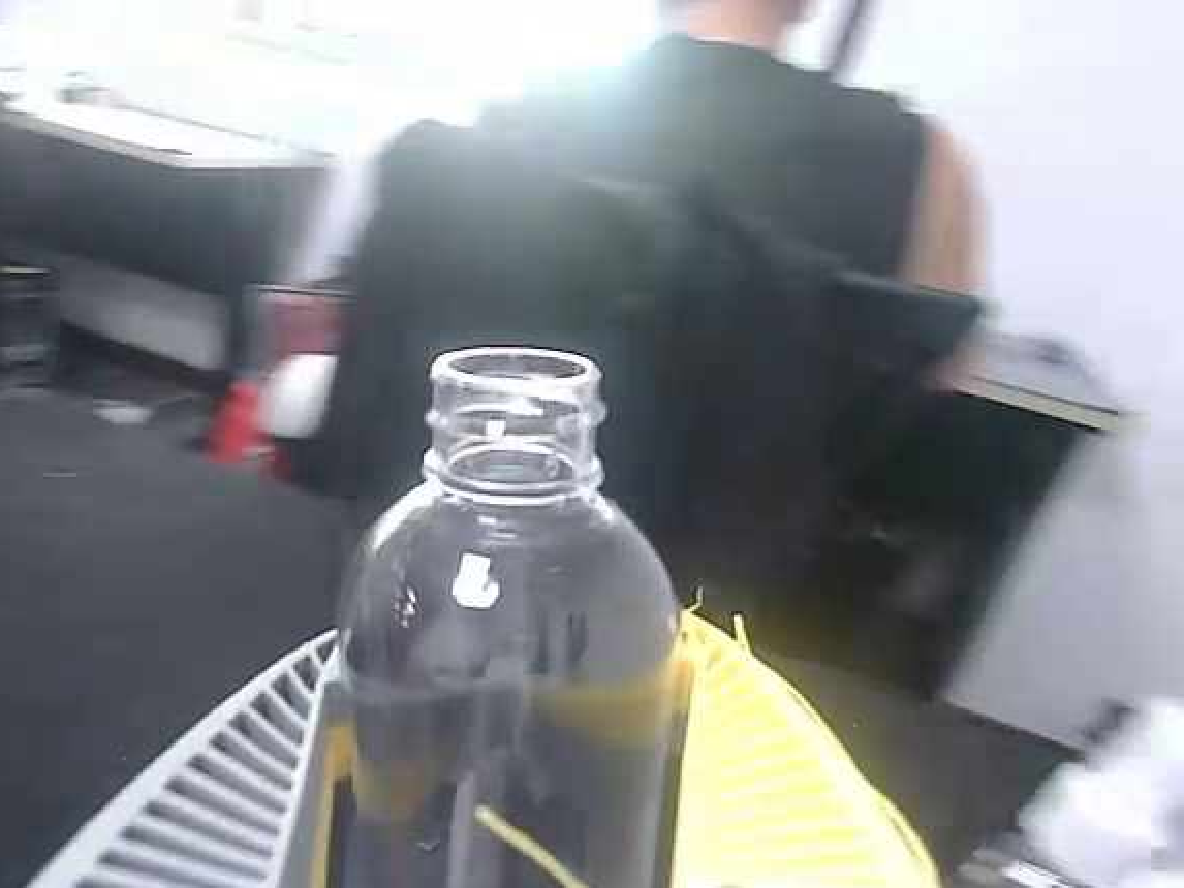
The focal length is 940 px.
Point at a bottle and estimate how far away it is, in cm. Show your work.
Location: (511, 614)
Endpoints: (341, 670), (670, 670)
Span in the image = 670 − 341 = 329 px
True span ≈ 3.8 cm
Depth = focal length × true span / span in the image = 940 × 3.8 / 329 = 10.9 cm
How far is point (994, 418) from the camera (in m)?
1.755
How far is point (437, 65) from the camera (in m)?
2.382
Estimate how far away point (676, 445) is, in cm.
62.8
